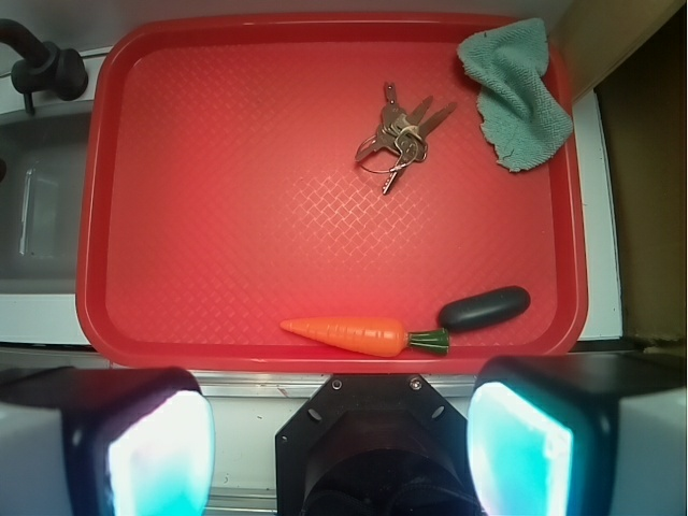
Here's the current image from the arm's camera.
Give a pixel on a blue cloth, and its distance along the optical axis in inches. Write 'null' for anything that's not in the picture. (518, 96), 11.3 inches
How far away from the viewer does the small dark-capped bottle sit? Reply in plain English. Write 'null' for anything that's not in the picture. null
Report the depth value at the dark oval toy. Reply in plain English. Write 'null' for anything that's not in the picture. Roughly 10.7 inches from the viewpoint.
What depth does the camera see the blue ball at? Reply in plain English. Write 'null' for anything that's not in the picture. null
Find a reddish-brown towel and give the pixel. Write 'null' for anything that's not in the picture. null
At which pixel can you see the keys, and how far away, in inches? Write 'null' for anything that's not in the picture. (397, 139), 11.8 inches
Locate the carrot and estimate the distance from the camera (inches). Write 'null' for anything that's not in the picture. (360, 337), 10.7 inches
